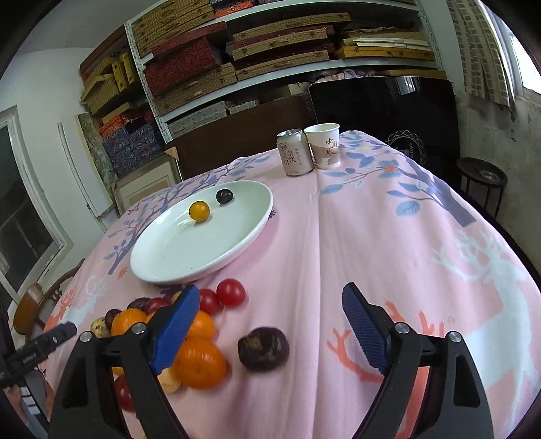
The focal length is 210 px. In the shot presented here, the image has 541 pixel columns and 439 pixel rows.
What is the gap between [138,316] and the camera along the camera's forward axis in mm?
152

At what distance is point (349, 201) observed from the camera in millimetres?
281

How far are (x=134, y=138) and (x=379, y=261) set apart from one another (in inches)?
64.78

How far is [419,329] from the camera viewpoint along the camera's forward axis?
0.396ft

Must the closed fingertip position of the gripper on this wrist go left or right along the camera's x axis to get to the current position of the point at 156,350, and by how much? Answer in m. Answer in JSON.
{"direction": "left", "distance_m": 0.046}

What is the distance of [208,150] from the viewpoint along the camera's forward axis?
1148 mm

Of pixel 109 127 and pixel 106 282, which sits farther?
pixel 109 127

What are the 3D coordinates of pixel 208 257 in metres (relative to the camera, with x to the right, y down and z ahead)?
(-0.087, 0.037, 0.275)

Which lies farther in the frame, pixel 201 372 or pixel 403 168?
pixel 403 168

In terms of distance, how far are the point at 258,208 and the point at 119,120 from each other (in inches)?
62.98

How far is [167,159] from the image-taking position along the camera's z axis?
113.9 cm

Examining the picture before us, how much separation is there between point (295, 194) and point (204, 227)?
0.169 metres

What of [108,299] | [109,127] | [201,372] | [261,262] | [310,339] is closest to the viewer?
[201,372]

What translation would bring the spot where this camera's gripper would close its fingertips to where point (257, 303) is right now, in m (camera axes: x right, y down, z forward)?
(-0.016, 0.037, 0.073)

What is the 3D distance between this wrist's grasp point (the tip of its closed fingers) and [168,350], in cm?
7.6

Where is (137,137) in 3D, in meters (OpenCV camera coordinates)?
(-0.975, -0.674, 1.169)

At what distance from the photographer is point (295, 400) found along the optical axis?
0.114m

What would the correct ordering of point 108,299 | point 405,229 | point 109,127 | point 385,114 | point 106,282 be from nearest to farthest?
point 405,229
point 108,299
point 106,282
point 385,114
point 109,127

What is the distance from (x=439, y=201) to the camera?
0.211 m

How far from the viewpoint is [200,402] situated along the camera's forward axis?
0.125 m

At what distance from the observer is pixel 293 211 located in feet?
1.037

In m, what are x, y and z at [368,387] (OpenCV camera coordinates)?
(0.069, 0.111, 0.104)

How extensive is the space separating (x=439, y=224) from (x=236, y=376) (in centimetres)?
26.4

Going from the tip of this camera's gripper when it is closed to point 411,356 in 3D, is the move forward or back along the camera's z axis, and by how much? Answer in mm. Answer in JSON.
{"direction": "back", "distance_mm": 78}

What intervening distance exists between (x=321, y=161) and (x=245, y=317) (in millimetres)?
330

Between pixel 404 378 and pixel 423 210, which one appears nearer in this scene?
pixel 404 378

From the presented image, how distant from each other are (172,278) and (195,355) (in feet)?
0.350
